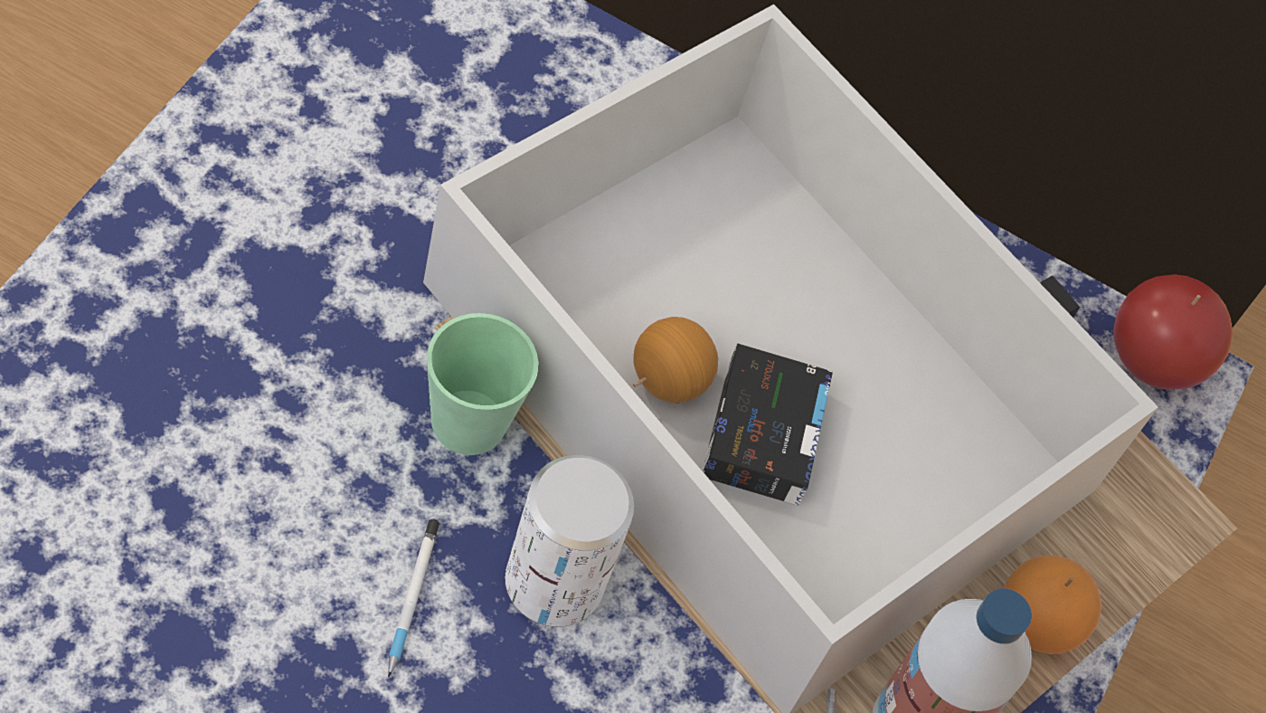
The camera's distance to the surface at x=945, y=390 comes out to 1.60 m.
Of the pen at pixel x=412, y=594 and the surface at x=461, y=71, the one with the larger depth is the surface at x=461, y=71.
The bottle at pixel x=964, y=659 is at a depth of 1.33 m.
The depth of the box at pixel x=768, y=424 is 1.52 m.
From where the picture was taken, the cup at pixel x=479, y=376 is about 1.52 m away.
